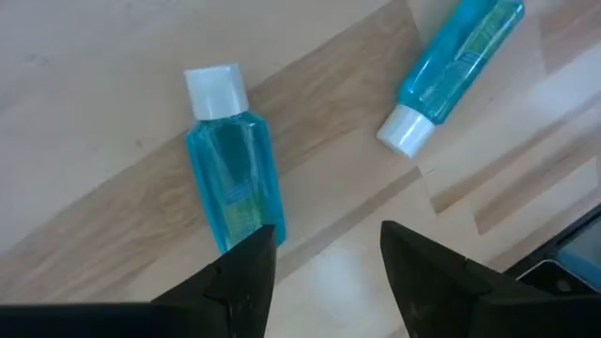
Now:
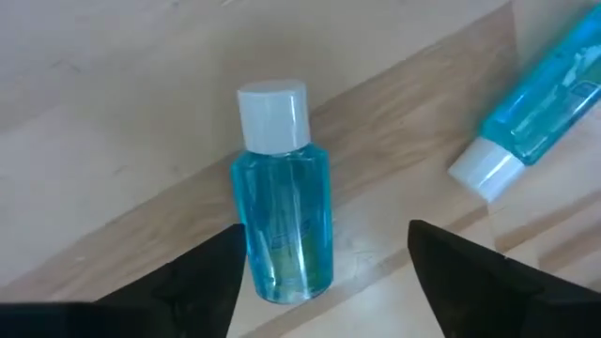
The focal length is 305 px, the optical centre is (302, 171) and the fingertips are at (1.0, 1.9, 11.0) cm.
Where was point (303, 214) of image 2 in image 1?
[249, 171]
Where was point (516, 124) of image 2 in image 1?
[423, 90]
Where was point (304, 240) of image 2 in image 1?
[253, 194]
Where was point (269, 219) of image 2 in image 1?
[221, 177]
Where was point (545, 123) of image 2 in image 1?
[445, 88]
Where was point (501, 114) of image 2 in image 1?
[411, 82]
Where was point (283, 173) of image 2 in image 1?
[229, 135]
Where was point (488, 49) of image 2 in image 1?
[395, 30]
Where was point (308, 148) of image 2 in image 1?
[247, 115]
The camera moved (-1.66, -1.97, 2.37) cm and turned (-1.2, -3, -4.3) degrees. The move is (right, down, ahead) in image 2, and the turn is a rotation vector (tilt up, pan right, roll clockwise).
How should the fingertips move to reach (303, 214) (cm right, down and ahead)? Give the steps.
Same point in image 1: (249, 171)
Lens distortion: small
Corrected for the turn = (249, 171) rotated by (1.2, 3, 4.3) degrees = (266, 161)
Shift in y = 161 - 214 = -53 px
Pixels from centre = 161 - 171 = -10 px
Depth = (focal length * move down - pixels from centre * move ahead) / shift = (305 * (-1.97) - (-10) * 2.37) / (-53) = (-600.85 - (-23.7)) / (-53) = -577.15 / (-53) = 10.9 cm
Right of the camera = (x - centre x) * depth / focal length = (303 - 302) * 10.9 / 305 = 0.0 cm
Down from the camera = (y - centre y) * depth / focal length = (214 - 171) * 10.9 / 305 = 1.5 cm
From the fingertips = (right, down, depth) - fingertips = (0.0, 1.5, 10.9) - (1.0, 1.9, 11.0) = (-1.0, -0.4, -0.1) cm
If I closed now, would that point be between the fingertips? yes
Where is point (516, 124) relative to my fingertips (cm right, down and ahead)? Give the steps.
Same point in image 1: (423, 90)
Lens distortion: small
Corrected for the turn = (423, 90) rotated by (1.2, 3, 4.3) degrees = (449, 91)
Shift in x = 449 - 516 = -67 px
Pixels from centre = 449 - 302 = 147 px
Depth = (focal length * move right - pixels from centre * move ahead) / shift = (305 * (-1.66) - 147 * 2.37) / (-67) = (-506.3 - 348.39) / (-67) = -854.69 / (-67) = 12.8 cm
Right of the camera ~ 9.2 cm
Down from the camera ~ -2.0 cm
From the fingertips = (right, down, depth) - fingertips = (9.2, -2.0, 12.8) - (1.0, 1.9, 11.0) = (8.2, -3.9, 1.8) cm
If I closed now, would that point be between the fingertips? no
